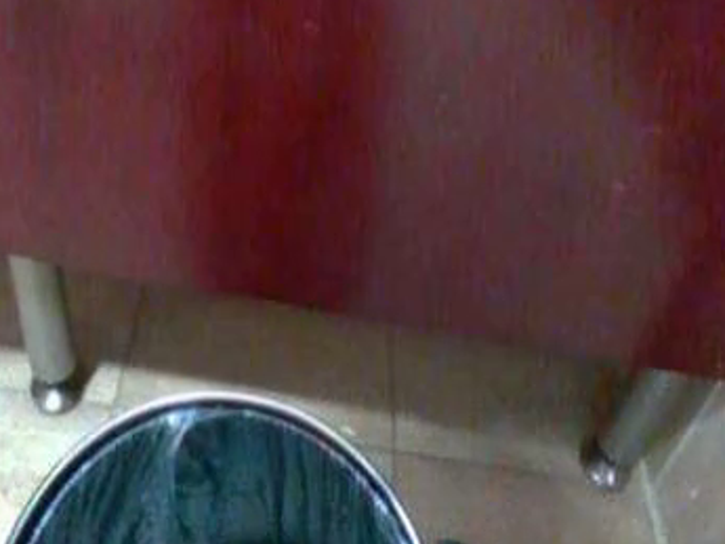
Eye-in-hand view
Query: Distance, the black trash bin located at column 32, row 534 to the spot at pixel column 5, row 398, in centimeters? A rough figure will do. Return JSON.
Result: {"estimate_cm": 42}
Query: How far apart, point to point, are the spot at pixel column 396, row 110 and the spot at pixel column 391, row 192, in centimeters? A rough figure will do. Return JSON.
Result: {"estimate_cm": 5}
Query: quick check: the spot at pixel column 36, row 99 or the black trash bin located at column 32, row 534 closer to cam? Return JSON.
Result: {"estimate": "black trash bin located at column 32, row 534"}
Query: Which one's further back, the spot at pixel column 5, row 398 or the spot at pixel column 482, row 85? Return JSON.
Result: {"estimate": "spot at pixel column 5, row 398"}
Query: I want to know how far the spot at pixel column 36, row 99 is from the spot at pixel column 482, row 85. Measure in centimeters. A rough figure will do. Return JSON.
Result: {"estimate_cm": 30}
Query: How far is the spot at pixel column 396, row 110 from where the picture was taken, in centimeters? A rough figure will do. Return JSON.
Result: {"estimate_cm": 47}
